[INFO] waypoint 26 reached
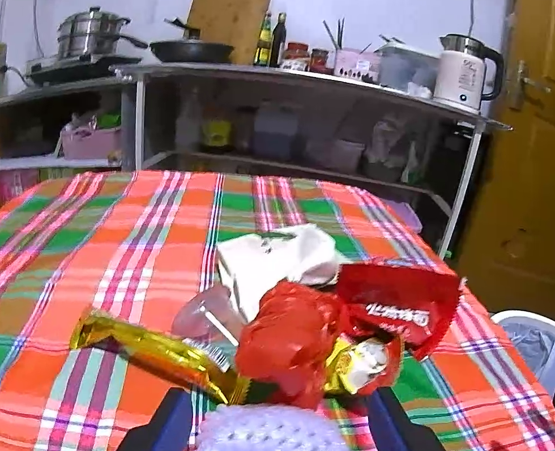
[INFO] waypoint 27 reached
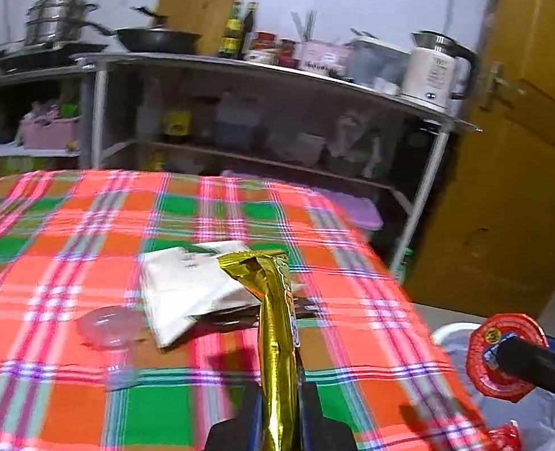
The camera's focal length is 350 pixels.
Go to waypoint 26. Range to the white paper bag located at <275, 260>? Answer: 26.7cm from the camera.
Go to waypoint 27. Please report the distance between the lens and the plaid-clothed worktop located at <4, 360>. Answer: Approximately 17.4cm.
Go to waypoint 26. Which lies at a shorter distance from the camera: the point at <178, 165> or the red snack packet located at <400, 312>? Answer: It looks like the red snack packet located at <400, 312> is nearer.
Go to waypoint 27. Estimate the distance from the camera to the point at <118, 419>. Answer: It's 16.5cm away.
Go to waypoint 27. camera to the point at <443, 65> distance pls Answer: About 82.9cm from the camera.
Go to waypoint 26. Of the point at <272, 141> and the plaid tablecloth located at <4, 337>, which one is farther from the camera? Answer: The point at <272, 141> is more distant.
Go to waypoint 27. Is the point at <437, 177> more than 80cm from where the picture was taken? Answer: yep
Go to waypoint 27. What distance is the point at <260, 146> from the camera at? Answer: 126.7cm.
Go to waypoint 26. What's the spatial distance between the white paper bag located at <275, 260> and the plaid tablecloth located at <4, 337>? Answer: ~21.9cm
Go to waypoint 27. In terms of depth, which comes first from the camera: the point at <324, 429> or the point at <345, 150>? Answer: It looks like the point at <324, 429> is nearer.
